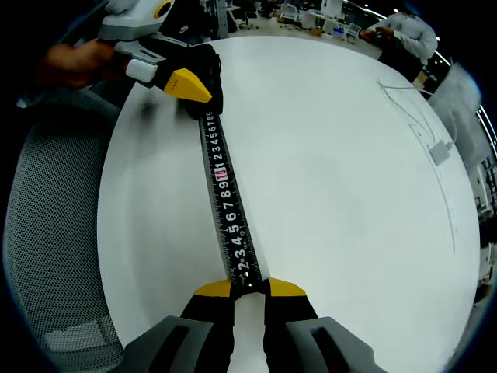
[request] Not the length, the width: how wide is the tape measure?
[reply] Somewhere near 0.023m.
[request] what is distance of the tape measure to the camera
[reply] Estimated at 0.119m.
